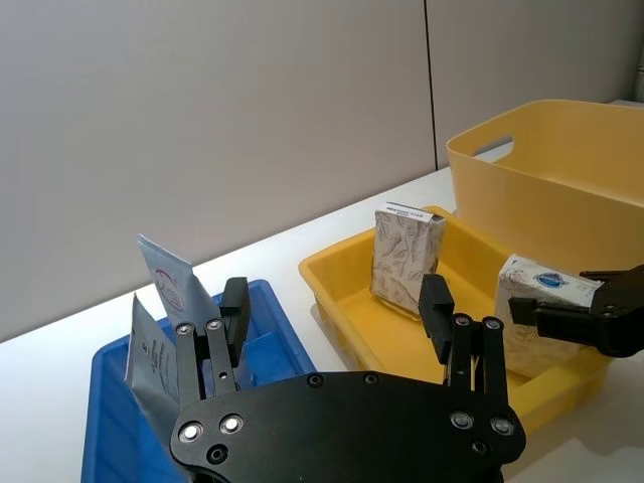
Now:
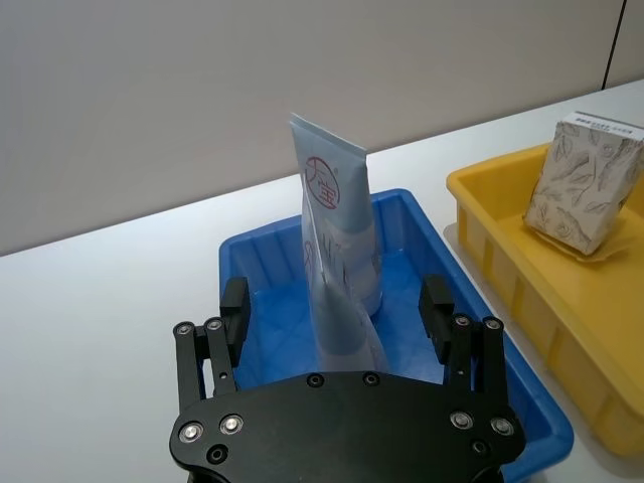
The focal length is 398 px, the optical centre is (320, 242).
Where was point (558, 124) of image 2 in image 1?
[376, 212]
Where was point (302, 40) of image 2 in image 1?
[166, 156]
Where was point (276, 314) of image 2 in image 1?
hidden
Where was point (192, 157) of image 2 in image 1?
[69, 269]
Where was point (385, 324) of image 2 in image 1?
hidden
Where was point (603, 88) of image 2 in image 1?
[437, 169]
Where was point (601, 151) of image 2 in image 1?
[407, 231]
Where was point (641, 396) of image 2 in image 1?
hidden
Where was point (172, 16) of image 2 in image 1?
[36, 147]
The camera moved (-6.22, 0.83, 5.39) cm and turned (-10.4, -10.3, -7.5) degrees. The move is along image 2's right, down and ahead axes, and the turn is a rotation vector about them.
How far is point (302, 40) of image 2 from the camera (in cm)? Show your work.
Match in image 1: (166, 156)
Lens distortion: small
With the camera's turn undone = (166, 156) rotated by (10.4, 10.3, 7.5) degrees = (254, 67)
Disparity in x = 254 - 302 = -48 px
Pixels from centre = 254 - 320 = -66 px
Depth = (focal length · move right - pixels from centre · move ahead) / disparity = (398 · (-6.22) - (-66) · 5.39) / (-48) = (-2475.56 - (-355.74)) / (-48) = -2119.82 / (-48) = 44.2 cm
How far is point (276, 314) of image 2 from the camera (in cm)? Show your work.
Match in image 1: hidden, so can't triangulate
Depth by eye ≈ 37.6 cm
